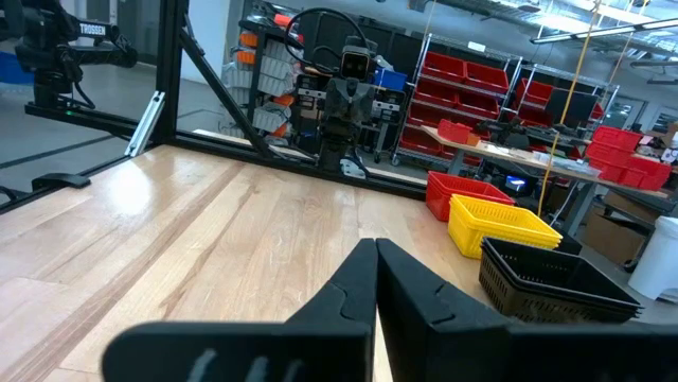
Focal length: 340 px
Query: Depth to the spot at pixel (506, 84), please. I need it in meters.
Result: around 4.063 m
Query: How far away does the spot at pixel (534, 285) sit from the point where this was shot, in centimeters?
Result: around 36.8 cm
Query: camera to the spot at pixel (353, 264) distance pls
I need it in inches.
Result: around 3.3 in
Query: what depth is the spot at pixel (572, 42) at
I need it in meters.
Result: around 4.538 m
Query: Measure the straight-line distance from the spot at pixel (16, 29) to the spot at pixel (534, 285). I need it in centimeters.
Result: around 89.3 cm
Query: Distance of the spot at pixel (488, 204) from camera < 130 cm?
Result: yes
